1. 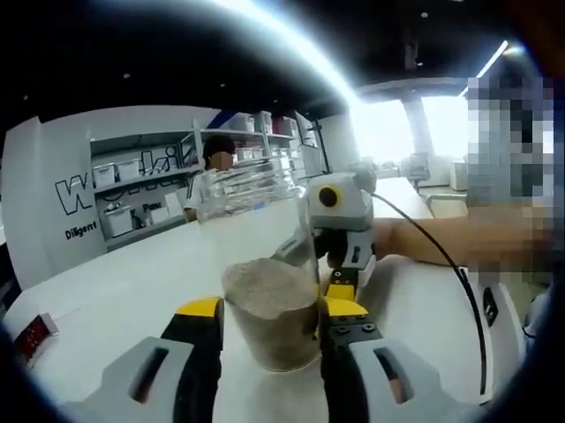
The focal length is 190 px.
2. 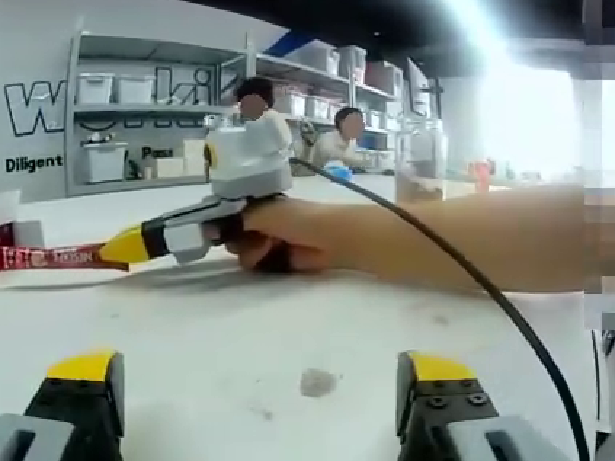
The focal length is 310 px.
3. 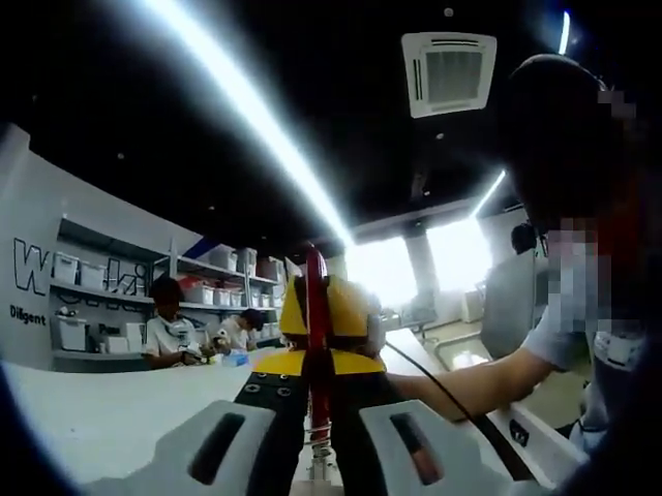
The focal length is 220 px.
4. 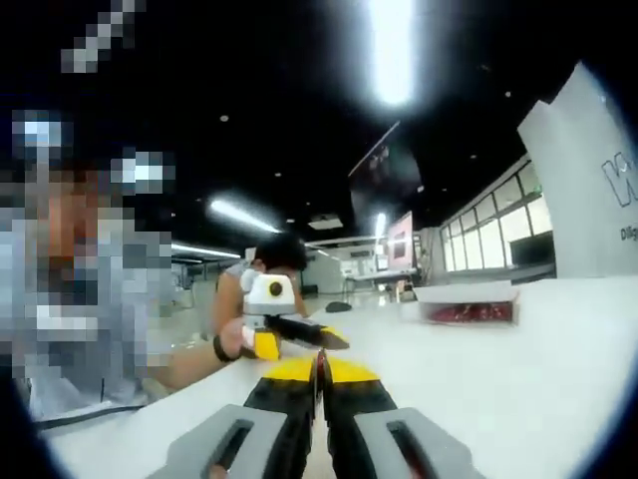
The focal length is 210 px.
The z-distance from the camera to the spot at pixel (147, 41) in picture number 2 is six feet.
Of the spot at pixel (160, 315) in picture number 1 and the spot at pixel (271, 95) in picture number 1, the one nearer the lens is the spot at pixel (160, 315) in picture number 1.
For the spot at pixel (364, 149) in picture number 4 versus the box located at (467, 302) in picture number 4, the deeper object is the spot at pixel (364, 149) in picture number 4.
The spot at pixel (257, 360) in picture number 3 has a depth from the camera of four feet.
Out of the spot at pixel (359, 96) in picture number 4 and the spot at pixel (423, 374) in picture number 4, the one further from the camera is the spot at pixel (359, 96) in picture number 4.
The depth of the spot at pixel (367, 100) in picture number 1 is thirteen feet.
